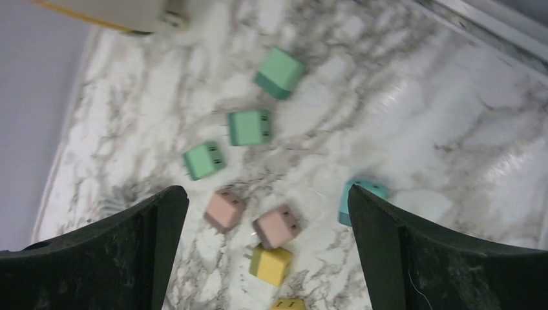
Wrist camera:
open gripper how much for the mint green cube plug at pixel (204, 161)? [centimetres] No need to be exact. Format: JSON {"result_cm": 5}
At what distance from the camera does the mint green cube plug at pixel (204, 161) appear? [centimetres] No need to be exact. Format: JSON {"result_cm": 36}
